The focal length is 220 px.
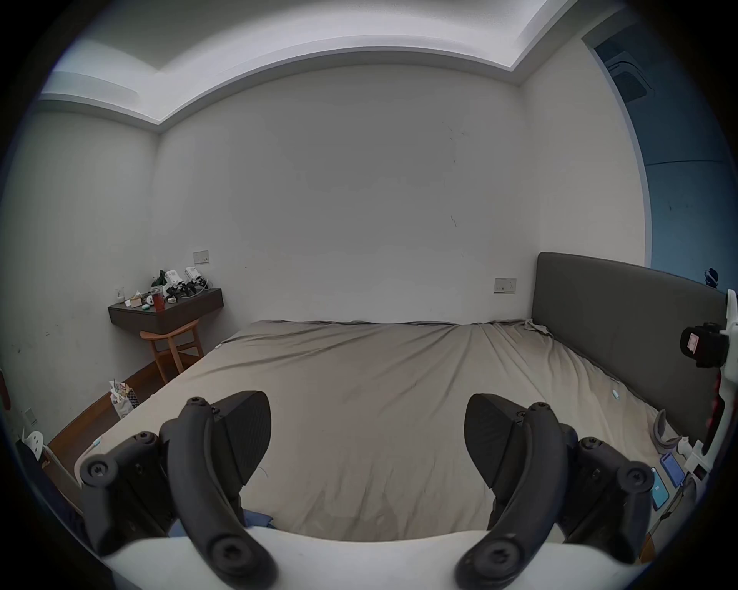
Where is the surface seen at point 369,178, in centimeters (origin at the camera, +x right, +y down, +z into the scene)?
(-0.1, -70.0, 118.9)

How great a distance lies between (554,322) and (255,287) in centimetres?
197.8

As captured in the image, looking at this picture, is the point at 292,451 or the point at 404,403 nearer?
the point at 292,451

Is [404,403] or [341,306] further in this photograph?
[341,306]

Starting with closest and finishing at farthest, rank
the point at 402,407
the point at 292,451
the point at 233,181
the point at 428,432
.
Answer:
the point at 292,451 → the point at 428,432 → the point at 402,407 → the point at 233,181

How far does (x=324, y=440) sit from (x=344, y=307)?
932 mm

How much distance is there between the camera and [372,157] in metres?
1.154

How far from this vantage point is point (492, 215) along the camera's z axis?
119.2cm

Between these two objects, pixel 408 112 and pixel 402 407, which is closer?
pixel 402 407

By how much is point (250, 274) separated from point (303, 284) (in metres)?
0.404

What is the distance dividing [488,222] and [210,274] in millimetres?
1999

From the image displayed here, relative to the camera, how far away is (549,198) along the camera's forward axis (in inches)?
42.35

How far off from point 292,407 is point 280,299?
906 millimetres

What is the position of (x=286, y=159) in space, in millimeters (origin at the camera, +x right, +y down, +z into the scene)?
(-534, -881, 1172)

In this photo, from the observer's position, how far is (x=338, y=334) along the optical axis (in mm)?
1216

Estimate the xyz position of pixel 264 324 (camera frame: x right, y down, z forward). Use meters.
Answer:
(-0.699, 0.190, 1.348)

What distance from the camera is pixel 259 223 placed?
1280mm

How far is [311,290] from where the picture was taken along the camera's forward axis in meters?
1.370

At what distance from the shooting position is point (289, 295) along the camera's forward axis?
4.547ft

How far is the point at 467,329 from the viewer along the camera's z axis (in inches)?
49.11

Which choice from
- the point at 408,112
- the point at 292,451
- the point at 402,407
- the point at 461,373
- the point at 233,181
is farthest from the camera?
the point at 233,181

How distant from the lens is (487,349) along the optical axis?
98.8cm

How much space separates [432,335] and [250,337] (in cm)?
105.5
